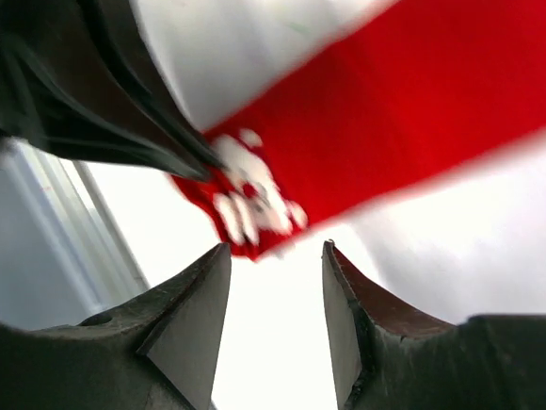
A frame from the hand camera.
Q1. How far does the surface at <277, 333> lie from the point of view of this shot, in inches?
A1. 10.0

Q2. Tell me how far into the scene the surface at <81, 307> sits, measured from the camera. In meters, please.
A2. 0.379

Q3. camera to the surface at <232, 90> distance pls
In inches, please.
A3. 8.3

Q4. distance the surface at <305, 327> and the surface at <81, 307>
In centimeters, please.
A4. 25.8

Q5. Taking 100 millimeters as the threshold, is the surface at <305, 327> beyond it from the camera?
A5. yes

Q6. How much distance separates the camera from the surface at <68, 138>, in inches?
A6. 6.7

